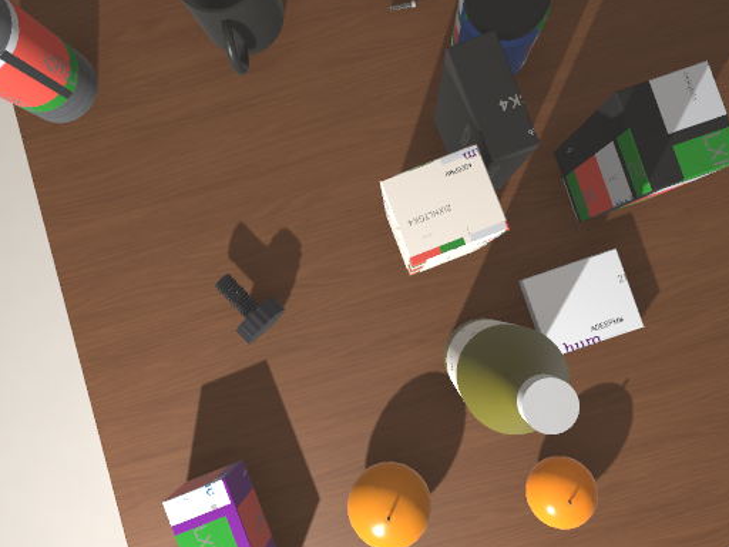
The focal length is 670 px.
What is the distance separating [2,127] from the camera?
168.0 centimetres

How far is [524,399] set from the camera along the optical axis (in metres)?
0.355

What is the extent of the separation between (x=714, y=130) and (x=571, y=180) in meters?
0.175

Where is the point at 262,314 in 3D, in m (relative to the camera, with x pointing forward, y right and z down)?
(0.623, -0.094, 0.038)

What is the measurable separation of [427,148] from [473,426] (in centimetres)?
27.6

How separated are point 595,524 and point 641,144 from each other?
0.377 meters

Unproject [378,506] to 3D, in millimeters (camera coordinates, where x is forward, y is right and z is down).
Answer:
(585, 12, 203)

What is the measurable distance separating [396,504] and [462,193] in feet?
0.937

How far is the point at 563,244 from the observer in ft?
2.147

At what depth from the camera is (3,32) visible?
528 millimetres

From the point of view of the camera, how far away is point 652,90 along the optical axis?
0.464 meters

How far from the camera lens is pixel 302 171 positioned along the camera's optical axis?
0.672 metres

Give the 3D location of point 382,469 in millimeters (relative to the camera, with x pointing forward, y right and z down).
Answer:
(607, 16, 177)

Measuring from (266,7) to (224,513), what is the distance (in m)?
0.457

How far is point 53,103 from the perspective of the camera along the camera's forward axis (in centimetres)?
63.7

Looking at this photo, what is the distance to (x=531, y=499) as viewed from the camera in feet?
1.986

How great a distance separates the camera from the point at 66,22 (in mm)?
692
